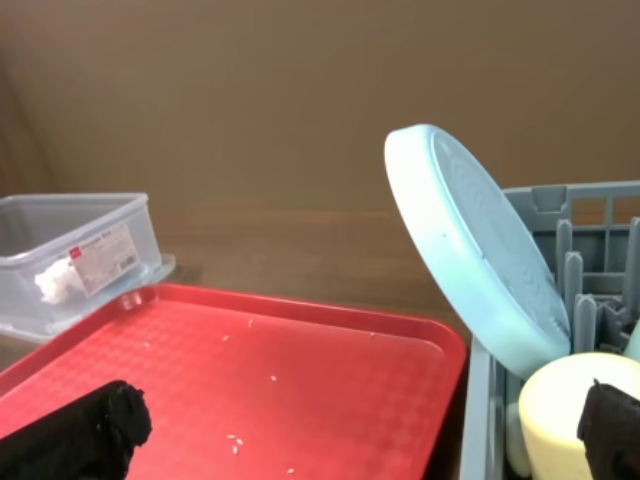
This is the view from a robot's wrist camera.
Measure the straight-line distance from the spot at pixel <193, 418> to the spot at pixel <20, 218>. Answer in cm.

roughly 54.9 centimetres

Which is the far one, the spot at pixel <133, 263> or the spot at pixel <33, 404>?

It's the spot at pixel <133, 263>.

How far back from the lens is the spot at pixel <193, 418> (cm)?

Estimated at 37.0 centimetres.

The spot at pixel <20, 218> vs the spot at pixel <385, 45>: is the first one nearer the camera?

no

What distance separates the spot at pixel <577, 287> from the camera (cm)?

The spot at pixel <577, 287> sits about 30.6 centimetres away.

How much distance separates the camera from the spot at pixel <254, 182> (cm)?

77.3 centimetres or so.

